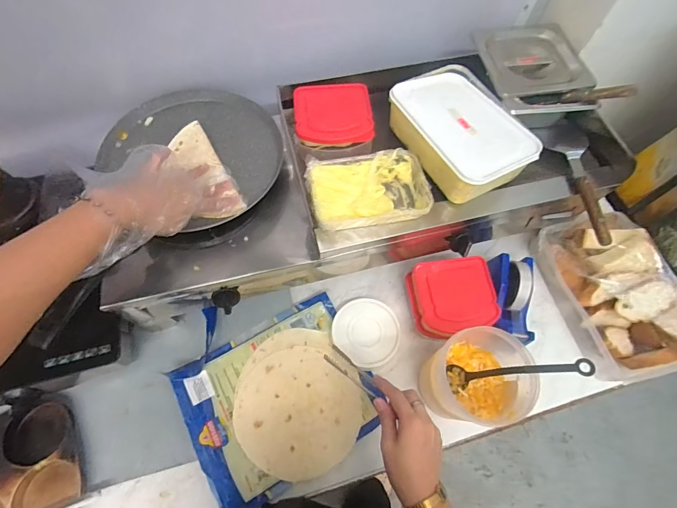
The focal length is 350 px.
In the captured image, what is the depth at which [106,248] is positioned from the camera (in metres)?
0.34

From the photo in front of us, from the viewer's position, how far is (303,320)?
622mm

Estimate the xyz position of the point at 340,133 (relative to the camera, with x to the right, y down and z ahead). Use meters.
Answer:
(0.003, -0.189, 0.550)

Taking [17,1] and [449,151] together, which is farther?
[17,1]

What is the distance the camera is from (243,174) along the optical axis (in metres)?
0.55

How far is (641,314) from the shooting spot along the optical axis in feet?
1.85

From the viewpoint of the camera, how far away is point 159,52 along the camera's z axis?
2.451 ft

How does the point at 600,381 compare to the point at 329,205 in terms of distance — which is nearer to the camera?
the point at 329,205

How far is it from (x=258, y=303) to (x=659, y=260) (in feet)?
2.25

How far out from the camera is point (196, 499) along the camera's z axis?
19.97 inches

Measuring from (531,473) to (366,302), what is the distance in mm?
986

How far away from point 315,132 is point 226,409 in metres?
0.47

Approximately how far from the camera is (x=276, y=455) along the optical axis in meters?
0.54

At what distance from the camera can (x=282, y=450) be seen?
541mm

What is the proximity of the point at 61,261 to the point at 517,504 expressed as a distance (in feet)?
4.50

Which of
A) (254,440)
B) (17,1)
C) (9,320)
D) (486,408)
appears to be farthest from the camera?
(17,1)

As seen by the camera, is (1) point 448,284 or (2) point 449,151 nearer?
(2) point 449,151

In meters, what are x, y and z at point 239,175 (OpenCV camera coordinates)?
(-0.154, -0.121, 0.544)

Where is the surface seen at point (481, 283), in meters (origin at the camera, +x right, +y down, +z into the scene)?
(0.236, 0.049, 0.580)

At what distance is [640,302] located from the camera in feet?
1.87

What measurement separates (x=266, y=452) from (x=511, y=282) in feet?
1.56

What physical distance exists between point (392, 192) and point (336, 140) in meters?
0.12

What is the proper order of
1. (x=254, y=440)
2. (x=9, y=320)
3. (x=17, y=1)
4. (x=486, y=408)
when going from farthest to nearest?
(x=17, y=1), (x=254, y=440), (x=486, y=408), (x=9, y=320)
